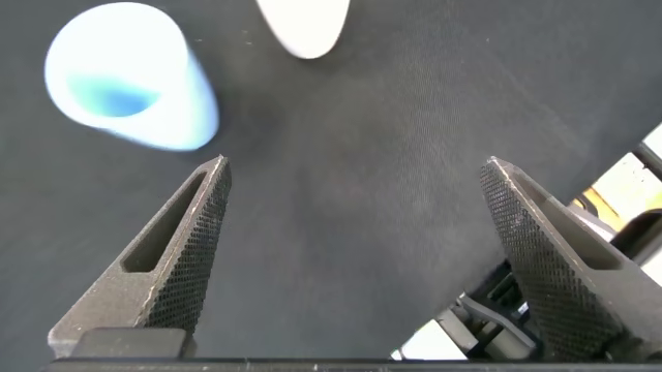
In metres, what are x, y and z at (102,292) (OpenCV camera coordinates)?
(-0.051, 0.025, 0.077)

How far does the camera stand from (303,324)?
260 mm

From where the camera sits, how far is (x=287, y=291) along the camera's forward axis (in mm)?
265

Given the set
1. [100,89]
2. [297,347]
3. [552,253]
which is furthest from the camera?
[297,347]

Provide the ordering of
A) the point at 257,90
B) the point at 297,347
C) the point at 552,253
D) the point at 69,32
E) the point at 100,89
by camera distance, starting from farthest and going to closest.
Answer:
the point at 257,90 > the point at 297,347 > the point at 100,89 > the point at 69,32 > the point at 552,253

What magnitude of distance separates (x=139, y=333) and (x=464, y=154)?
0.268 metres

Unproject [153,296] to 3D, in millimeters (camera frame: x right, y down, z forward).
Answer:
(-39, 26, 76)

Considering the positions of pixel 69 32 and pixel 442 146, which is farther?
pixel 442 146

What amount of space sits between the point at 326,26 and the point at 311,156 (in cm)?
10.2

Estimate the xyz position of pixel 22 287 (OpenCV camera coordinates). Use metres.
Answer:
(-0.246, 0.084, 0.270)

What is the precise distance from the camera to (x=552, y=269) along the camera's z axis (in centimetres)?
8.8

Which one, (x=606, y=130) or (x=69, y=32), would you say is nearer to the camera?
(x=69, y=32)

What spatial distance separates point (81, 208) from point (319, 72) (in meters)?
0.234

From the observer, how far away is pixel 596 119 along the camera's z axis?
0.280m

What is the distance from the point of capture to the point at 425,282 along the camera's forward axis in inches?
10.43

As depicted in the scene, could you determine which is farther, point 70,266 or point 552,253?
point 70,266

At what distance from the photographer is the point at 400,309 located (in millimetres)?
262

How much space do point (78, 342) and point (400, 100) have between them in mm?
270

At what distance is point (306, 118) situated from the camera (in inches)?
11.33

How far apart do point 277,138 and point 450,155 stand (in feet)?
0.479

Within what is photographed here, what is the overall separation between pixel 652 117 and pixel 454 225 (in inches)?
7.65

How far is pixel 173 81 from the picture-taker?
18.8 cm

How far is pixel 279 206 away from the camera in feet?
0.905
